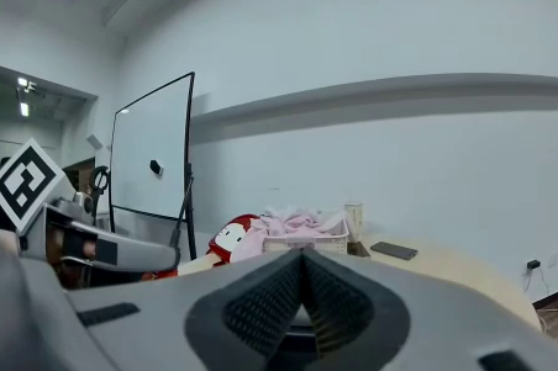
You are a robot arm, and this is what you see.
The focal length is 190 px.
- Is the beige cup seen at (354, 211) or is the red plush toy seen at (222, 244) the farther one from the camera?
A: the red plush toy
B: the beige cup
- B
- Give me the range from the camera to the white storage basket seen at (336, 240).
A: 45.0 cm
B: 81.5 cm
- A
